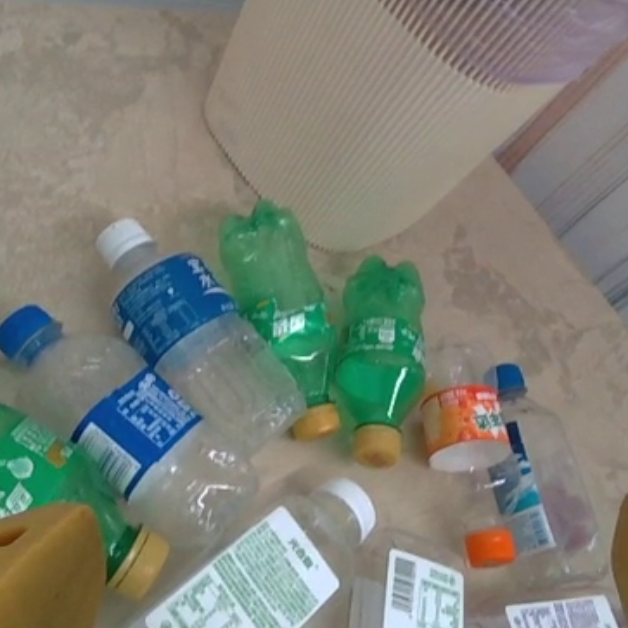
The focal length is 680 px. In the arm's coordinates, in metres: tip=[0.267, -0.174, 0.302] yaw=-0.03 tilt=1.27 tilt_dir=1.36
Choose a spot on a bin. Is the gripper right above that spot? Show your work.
Bin: at (388, 75)
Spot straight below the gripper: below the image
Offset right in the image: about 0.086 m
Offset up in the image: about 0.361 m
Image right, in the arm's axes = (cos(yaw), sin(yaw)) = (cos(-0.03), sin(-0.03)) = (1.000, -0.030)
Image up, in the arm's axes = (-sin(yaw), cos(yaw)) = (0.030, 1.000)
Move = offset right * image right + offset up * image up = 0.086 * (1.000, -0.030) + 0.361 * (0.030, 1.000) = (0.097, 0.358) m
Target = tip + move = (0.267, -0.174) + (0.097, 0.358) = (0.364, 0.184) m
Distance to move = sqrt(0.097^2 + 0.358^2) = 0.371 m
Lined up (within 0.02 m)? 0.371 >= 0.02, so no
